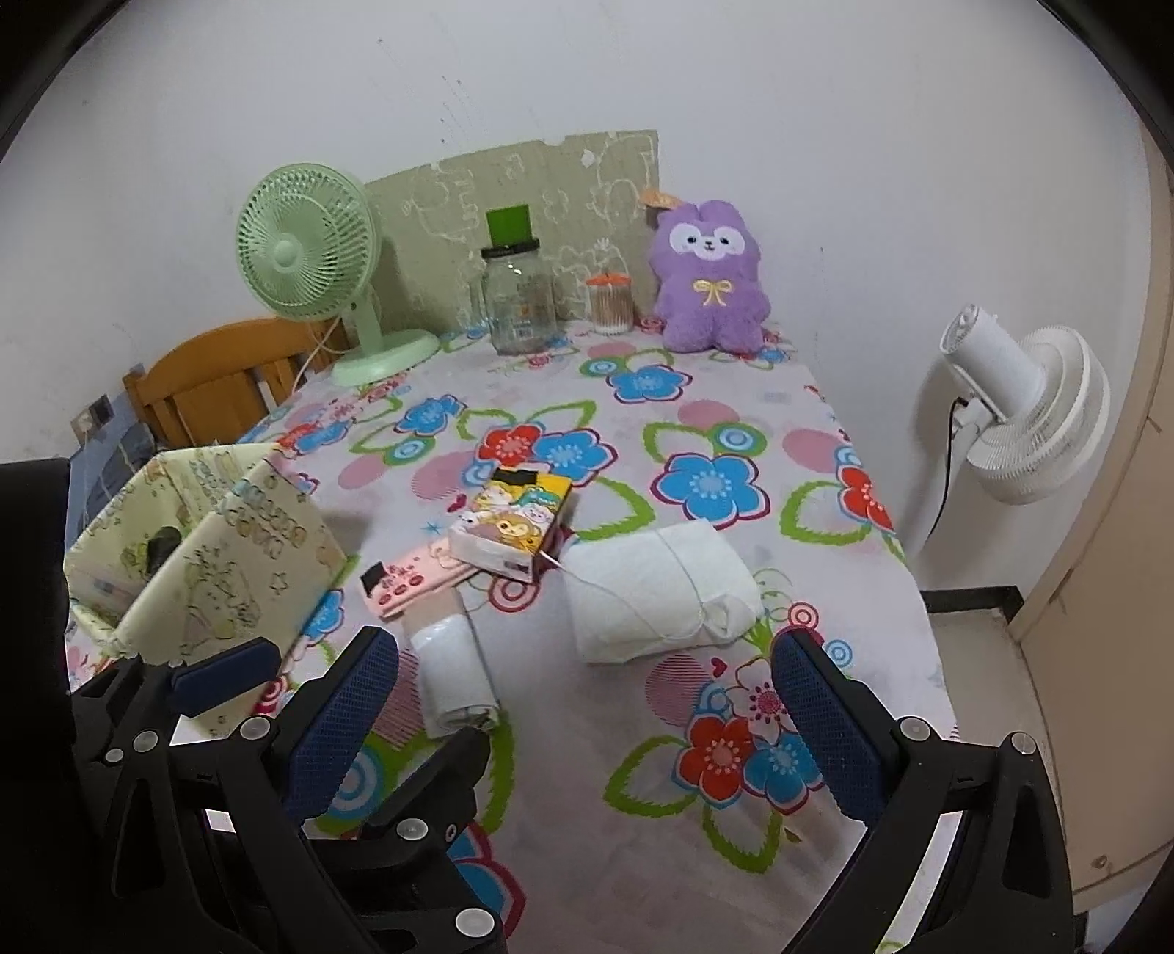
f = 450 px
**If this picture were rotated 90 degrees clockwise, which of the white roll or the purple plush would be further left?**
The white roll.

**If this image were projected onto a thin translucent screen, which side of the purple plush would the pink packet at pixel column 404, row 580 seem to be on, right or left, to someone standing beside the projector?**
Left.

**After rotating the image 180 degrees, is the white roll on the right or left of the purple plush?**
Right.

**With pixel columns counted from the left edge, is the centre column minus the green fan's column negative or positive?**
Positive.

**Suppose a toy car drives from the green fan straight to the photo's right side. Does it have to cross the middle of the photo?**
Yes.

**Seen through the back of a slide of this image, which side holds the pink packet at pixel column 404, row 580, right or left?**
Right.

